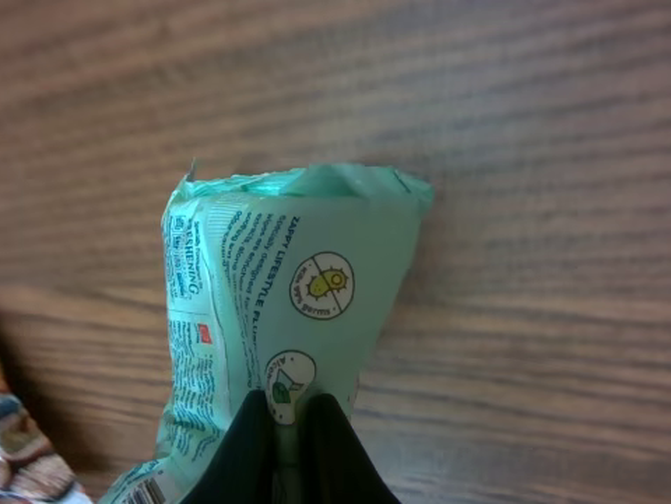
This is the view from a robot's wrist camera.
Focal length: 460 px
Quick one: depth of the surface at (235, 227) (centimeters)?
10.9 centimeters from the camera.
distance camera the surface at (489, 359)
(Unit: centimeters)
16.4 centimeters from the camera.
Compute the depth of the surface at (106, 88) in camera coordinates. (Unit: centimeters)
I'd estimate 17.2 centimeters.
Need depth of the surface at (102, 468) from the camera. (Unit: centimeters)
I'd say 18.8 centimeters.
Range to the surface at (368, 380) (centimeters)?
17.0 centimeters.
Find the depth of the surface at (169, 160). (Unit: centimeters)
17.1 centimeters from the camera.
